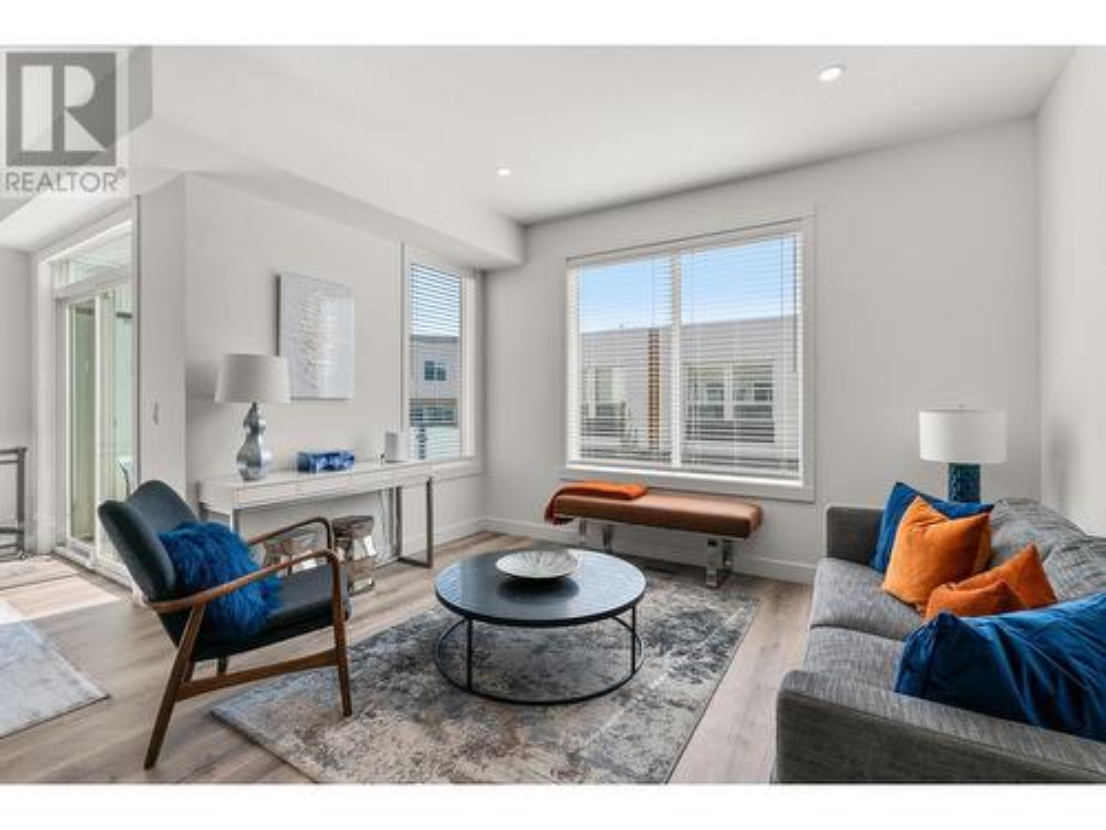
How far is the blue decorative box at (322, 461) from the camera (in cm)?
331.7
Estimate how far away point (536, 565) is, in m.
2.510
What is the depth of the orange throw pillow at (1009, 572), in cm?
150.2
